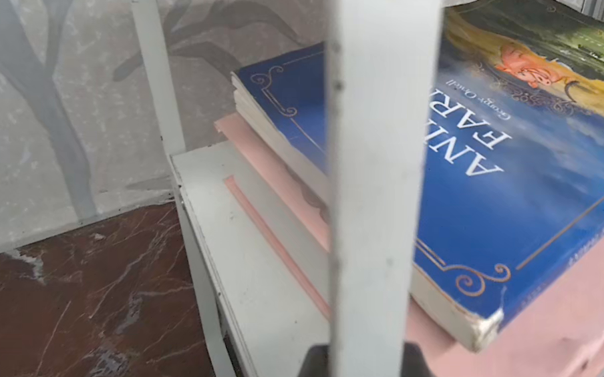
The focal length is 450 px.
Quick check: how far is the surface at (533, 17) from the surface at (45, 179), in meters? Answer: 0.472 meters
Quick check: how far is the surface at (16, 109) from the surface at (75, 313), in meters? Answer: 0.183 meters
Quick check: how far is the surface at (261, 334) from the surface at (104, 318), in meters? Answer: 0.282 meters
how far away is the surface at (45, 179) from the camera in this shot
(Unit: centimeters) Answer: 49.3 centimeters
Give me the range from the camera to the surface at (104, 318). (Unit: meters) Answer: 0.415 meters
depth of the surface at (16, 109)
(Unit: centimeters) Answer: 44.6 centimeters
